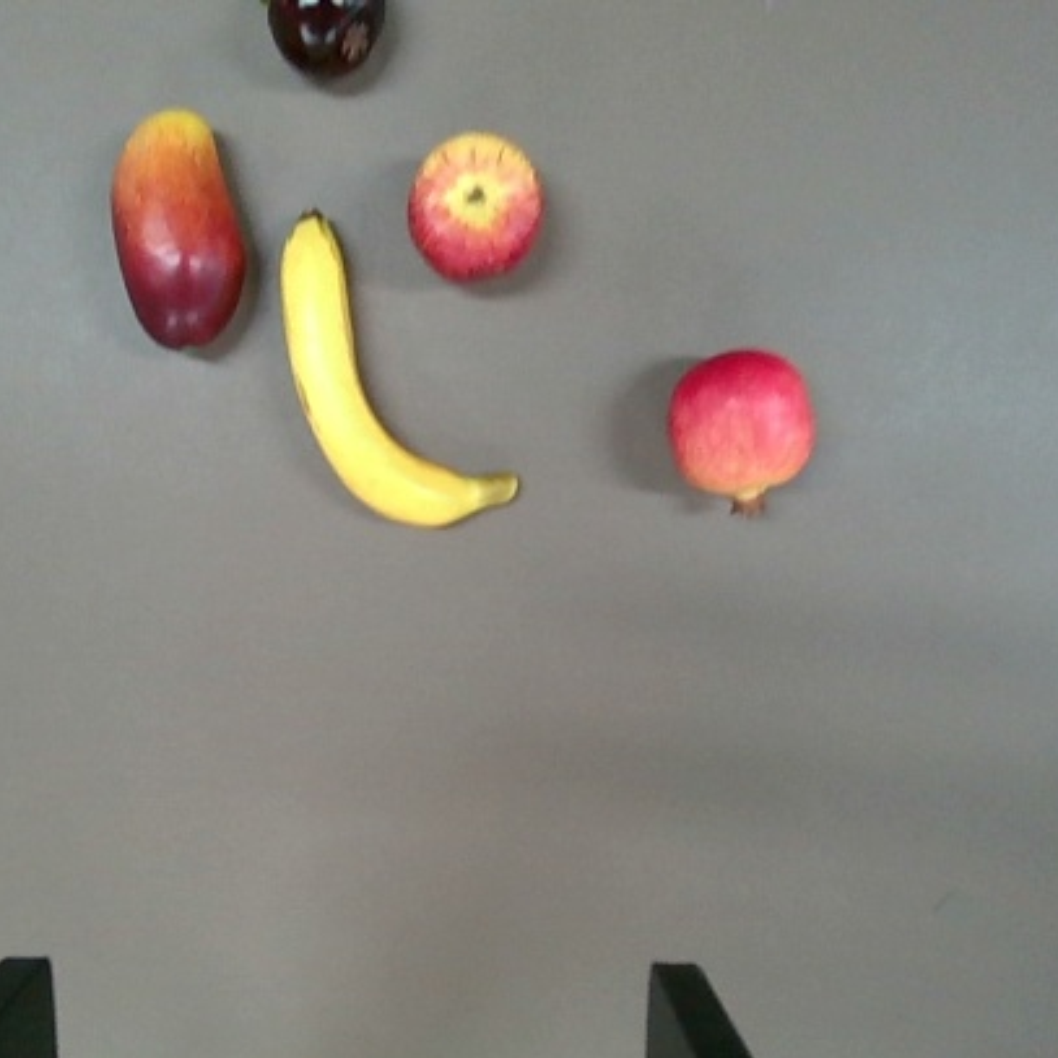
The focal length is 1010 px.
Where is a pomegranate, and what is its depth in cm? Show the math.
Pixel: (744, 427)
Opposite edges: (688, 480), (795, 367)
Apparent span = sqrt((795 - 688)**2 + (480 - 367)**2) = 156 px
True span ~ 7.8 cm
Depth = focal length * true span / apparent span = 1010 * 7.8 / 156 = 50.5 cm
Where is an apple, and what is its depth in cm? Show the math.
Pixel: (477, 196)
Opposite edges: (475, 133), (475, 279)
Apparent span = 279 - 133 = 146 px
True span ~ 6.9 cm
Depth = focal length * true span / apparent span = 1010 * 6.9 / 146 = 47.7 cm
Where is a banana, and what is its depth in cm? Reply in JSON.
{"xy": [396, 482], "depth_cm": 56.3}
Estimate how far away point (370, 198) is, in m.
0.565
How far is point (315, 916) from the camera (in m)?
0.657
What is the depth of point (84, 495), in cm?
60.6
